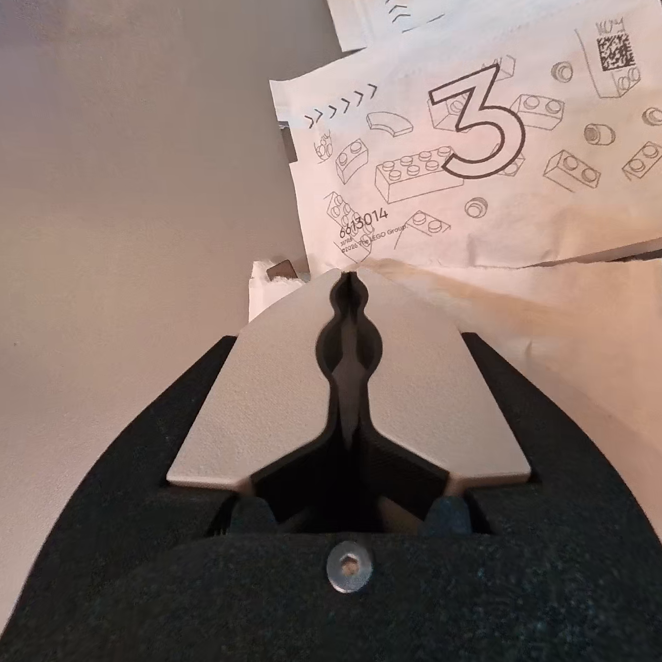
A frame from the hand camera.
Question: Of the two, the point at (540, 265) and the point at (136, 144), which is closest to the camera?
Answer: The point at (540, 265).

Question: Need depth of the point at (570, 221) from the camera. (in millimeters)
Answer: 120 mm.

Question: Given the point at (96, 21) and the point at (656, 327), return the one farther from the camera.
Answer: The point at (96, 21).

